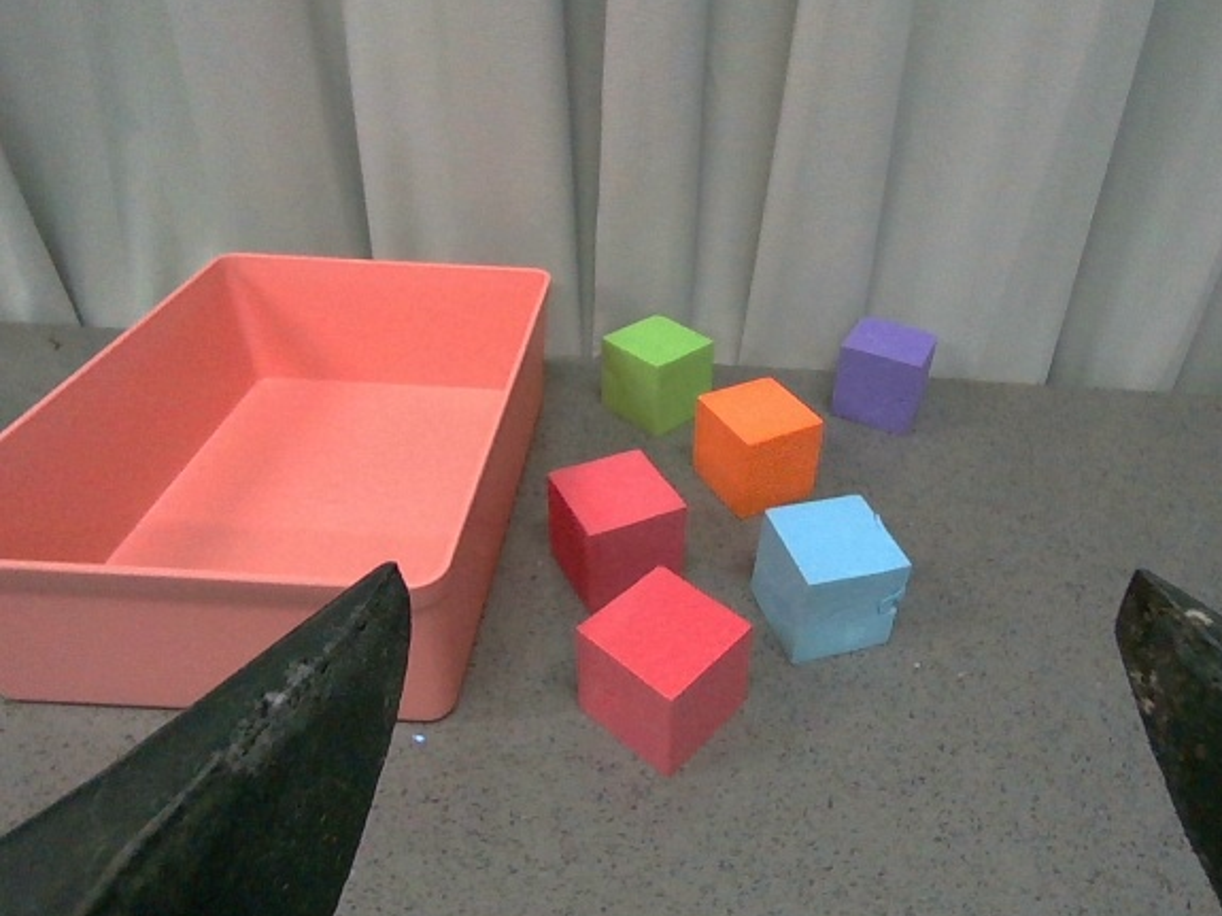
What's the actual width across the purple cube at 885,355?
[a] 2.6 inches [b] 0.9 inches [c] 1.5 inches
a
